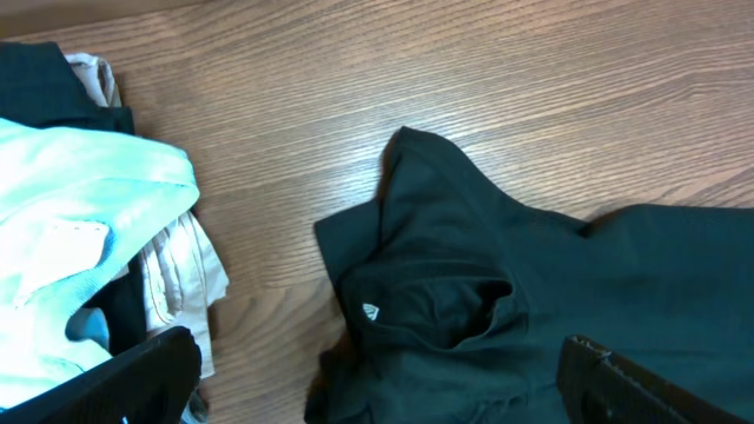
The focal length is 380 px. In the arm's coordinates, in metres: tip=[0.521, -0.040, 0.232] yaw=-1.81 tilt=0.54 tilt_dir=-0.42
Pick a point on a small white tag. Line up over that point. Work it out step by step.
Small white tag: pixel (370, 310)
Spot straight below the gripper: (347, 272)
Gap right in the image ≈ 0.017 m
Gap up in the image ≈ -0.028 m
Image right, in the arm's axes = (cos(yaw), sin(yaw)) = (cos(-1.81), sin(-1.81)) = (-0.237, -0.972)
Image up, in the arm's axes = (-sin(yaw), cos(yaw)) = (0.972, -0.237)
Move = gap right × image right + gap up × image up = 0.017 × (-0.237, -0.972) + (-0.028) × (0.972, -0.237) = (-0.031, -0.010) m
Target = tip + move = (0.521, -0.040) + (-0.031, -0.010) = (0.490, -0.050) m
Distance to move = √((-0.031)² + (-0.010)²) = 0.033 m
Lined up already (within 0.02 m)? 0.033 ≥ 0.02, so no
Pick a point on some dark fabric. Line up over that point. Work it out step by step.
Dark fabric: pixel (490, 276)
Spot straight below the gripper: (347, 272)
Gap right in the image ≈ 0.114 m
Gap up in the image ≈ -0.001 m
Image right, in the arm's axes = (cos(yaw), sin(yaw)) = (cos(-1.81), sin(-1.81)) = (-0.237, -0.972)
Image up, in the arm's axes = (-sin(yaw), cos(yaw)) = (0.972, -0.237)
Move = gap right × image right + gap up × image up = 0.114 × (-0.237, -0.972) + (-0.001) × (0.972, -0.237) = (-0.028, -0.111) m
Target = tip + move = (0.521, -0.040) + (-0.028, -0.111) = (0.493, -0.151) m
Distance to move = √((-0.028)² + (-0.111)²) = 0.114 m
Lined up already (within 0.02 m)? 0.114 ≥ 0.02, so no
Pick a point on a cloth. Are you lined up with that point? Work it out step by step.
Cloth: pixel (182, 269)
Spot straight below the gripper: (347, 272)
Gap right in the image ≈ -0.128 m
Gap up in the image ≈ 0.003 m
Image right, in the arm's axes = (cos(yaw), sin(yaw)) = (cos(-1.81), sin(-1.81)) = (-0.237, -0.972)
Image up, in the arm's axes = (-sin(yaw), cos(yaw)) = (0.972, -0.237)
Move = gap right × image right + gap up × image up = -0.128 × (-0.237, -0.972) + 0.003 × (0.972, -0.237) = (0.033, 0.124) m
Target = tip + move = (0.521, -0.040) + (0.033, 0.124) = (0.554, 0.084) m
Distance to move = √(0.033² + 0.124²) = 0.128 m
Lined up (within 0.02 m)? 0.128 ≥ 0.02, so no
